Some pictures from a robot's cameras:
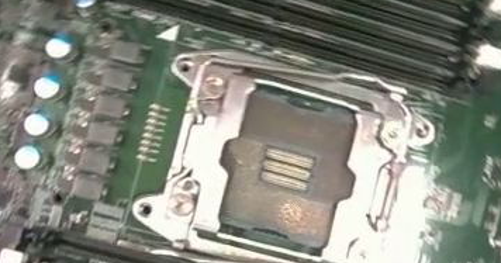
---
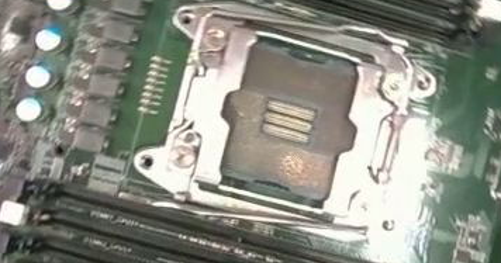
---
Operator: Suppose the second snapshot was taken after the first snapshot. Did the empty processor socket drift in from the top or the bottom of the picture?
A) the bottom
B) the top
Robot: A
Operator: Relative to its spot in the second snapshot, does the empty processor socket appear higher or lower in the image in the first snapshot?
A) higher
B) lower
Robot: B
